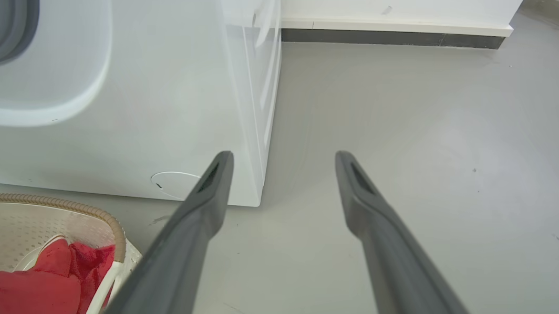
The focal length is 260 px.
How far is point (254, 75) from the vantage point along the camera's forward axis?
32.4 cm

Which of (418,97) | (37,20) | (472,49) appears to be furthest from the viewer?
(472,49)

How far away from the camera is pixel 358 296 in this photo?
0.407m

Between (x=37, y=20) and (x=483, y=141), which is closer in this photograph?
(x=37, y=20)

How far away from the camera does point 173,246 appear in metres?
0.068

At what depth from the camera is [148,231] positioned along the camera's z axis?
18.41 inches

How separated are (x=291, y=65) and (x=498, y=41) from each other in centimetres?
63.3

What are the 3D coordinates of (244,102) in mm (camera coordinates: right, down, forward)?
(-39, -60, 277)

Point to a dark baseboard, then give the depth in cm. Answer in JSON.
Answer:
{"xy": [392, 37], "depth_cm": 76.9}

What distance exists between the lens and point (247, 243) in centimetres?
46.0

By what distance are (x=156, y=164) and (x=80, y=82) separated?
0.456ft

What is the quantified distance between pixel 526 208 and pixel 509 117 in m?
0.251

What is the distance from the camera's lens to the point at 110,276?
28.2 cm

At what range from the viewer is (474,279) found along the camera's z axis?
41.5 centimetres

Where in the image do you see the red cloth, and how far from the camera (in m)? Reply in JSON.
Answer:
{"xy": [34, 293], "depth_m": 0.325}

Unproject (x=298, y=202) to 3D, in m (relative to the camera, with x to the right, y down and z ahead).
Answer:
(0.037, 0.087, 0.503)

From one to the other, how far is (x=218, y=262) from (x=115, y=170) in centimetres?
22.3

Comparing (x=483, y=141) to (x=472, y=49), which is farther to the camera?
(x=472, y=49)

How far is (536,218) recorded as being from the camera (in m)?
0.467
